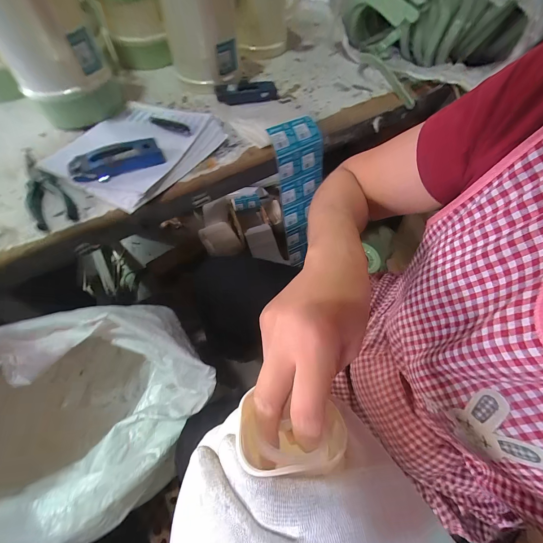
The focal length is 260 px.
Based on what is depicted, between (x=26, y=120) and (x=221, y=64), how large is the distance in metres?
0.406

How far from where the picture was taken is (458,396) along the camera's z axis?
0.226 metres

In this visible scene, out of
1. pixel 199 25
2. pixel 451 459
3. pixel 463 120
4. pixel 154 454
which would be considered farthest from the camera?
pixel 199 25

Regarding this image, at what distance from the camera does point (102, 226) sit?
1.315 ft

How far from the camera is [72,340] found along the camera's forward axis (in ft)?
1.329

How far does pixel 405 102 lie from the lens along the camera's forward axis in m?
0.603

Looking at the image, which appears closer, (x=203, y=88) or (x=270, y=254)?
(x=203, y=88)

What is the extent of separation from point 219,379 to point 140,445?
1.400 ft

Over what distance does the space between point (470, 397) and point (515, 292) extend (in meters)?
0.095

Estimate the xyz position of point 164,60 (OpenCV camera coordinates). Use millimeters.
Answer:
(-263, -518, 642)

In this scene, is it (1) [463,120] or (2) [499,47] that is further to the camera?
(2) [499,47]

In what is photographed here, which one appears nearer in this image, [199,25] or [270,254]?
[199,25]

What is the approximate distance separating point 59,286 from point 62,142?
0.511m

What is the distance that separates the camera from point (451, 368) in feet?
0.723

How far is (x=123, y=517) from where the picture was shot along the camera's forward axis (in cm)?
38.1

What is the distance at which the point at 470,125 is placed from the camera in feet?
0.725

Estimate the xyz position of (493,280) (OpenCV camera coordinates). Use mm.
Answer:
(176, 7, 208)

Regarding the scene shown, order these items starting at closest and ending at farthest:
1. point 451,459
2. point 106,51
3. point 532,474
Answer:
1. point 532,474
2. point 451,459
3. point 106,51

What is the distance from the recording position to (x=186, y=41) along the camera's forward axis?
1.798ft

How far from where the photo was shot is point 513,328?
17.2 centimetres

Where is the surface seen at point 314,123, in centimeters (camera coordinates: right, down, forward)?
(8.6, -29.9, 52.8)

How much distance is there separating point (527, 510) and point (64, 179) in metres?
0.682

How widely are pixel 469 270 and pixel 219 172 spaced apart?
1.272 feet
